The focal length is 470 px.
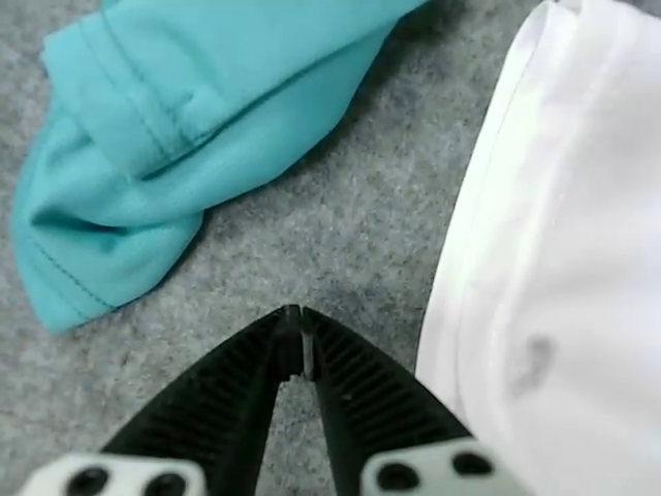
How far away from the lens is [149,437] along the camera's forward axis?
0.270 ft

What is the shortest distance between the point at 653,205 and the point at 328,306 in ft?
0.307

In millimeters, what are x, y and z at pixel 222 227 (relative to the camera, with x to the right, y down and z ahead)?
(-29, -4, 142)

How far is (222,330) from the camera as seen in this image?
0.466ft

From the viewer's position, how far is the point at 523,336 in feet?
0.432

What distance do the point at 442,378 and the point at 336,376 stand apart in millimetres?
47

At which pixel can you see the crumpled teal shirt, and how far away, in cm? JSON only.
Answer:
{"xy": [187, 124], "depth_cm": 11.1}

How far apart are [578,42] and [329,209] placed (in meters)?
0.078

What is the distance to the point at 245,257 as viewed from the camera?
0.142 m

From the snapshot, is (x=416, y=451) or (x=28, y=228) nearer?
(x=416, y=451)

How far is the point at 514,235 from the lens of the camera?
0.131 m

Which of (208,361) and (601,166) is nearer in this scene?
(208,361)

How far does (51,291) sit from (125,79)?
0.202 ft

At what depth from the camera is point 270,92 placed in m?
0.112

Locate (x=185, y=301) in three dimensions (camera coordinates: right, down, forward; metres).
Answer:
(-0.041, 0.018, 0.143)

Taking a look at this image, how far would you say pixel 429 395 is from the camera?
93 mm

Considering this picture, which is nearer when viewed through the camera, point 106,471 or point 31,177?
point 106,471

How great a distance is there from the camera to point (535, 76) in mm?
125
